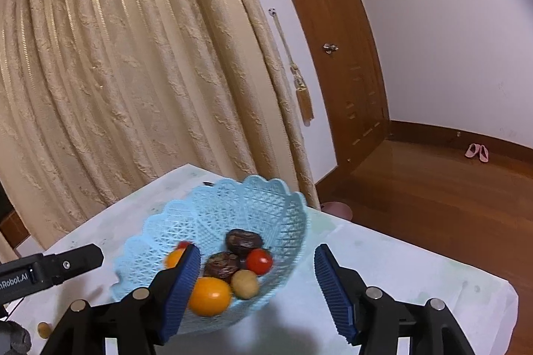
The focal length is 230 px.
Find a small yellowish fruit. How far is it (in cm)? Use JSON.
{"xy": [244, 283], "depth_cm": 19.1}
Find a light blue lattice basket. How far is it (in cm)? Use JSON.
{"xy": [221, 204], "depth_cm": 30.5}
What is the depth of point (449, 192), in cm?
114.0
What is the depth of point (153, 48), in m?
0.64
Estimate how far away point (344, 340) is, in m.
0.14
